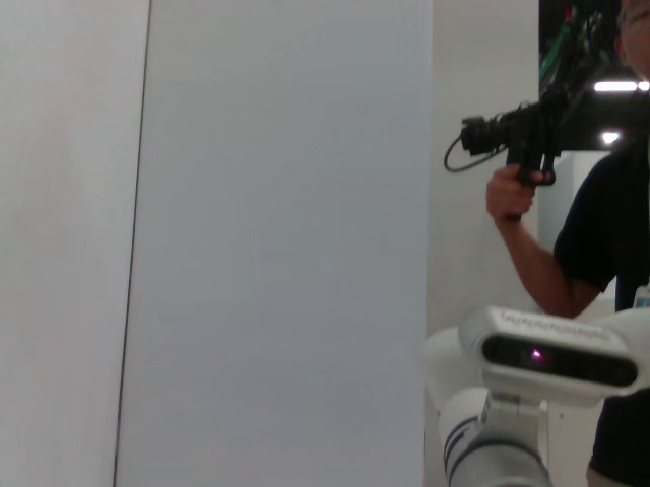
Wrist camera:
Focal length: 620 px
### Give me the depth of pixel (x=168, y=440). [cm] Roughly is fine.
about 80 cm

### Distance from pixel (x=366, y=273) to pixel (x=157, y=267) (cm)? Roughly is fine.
about 27 cm

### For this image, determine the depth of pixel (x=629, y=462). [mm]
about 985 mm

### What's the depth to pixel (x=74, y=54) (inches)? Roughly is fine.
about 26 in

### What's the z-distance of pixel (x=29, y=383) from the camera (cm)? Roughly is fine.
about 62 cm

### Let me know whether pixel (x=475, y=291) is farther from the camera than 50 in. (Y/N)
Y

